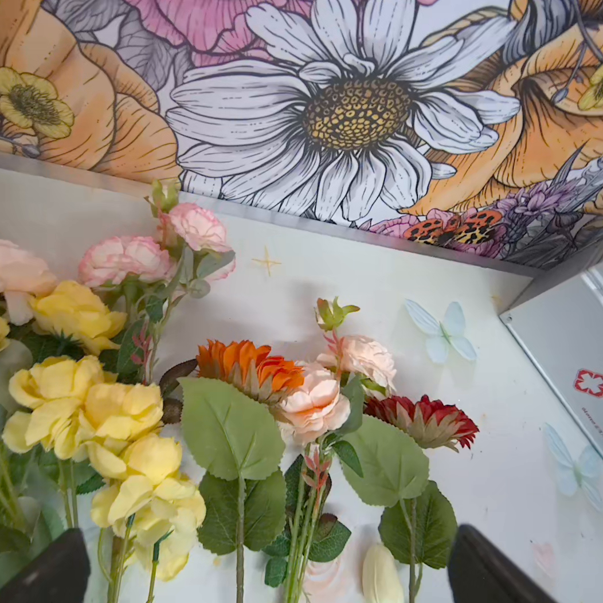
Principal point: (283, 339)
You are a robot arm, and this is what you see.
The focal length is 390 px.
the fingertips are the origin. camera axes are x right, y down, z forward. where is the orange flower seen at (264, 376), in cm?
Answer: (-0.7, -2.1, 18.6)
